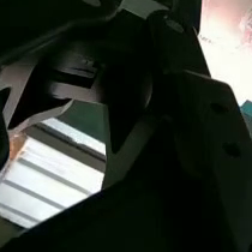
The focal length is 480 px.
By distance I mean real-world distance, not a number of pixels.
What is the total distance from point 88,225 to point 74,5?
54 mm

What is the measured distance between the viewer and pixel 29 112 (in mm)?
109

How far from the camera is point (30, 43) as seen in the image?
0.304 feet

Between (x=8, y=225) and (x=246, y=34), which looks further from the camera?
(x=246, y=34)

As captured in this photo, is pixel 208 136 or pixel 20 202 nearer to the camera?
pixel 208 136

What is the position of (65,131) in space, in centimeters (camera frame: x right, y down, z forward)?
(-3.2, 0.2, 27.2)

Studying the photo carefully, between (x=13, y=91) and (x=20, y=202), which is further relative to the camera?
(x=20, y=202)

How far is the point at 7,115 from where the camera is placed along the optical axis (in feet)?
0.328

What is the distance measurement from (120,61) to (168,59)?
1.6 cm

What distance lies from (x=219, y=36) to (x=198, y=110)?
0.232 ft

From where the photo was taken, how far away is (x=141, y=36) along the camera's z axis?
114 millimetres

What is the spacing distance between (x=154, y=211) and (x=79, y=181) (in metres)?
0.477

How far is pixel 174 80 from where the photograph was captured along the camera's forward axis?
0.092m

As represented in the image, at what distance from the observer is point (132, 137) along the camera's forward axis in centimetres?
10.2

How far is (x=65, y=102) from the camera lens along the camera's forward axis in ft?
0.367

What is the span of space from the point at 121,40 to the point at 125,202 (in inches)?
1.87

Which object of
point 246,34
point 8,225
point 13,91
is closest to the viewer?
point 8,225

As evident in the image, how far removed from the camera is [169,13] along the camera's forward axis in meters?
0.116

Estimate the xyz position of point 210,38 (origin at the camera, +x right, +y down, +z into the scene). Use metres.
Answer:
(0.027, -0.028, 0.149)

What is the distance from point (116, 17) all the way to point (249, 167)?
2.16 inches

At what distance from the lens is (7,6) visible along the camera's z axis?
0.098 m

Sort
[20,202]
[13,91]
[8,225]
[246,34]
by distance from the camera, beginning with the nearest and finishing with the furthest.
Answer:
[8,225], [13,91], [246,34], [20,202]

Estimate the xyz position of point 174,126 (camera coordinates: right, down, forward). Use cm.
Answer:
(0.9, 0.0, 8.8)
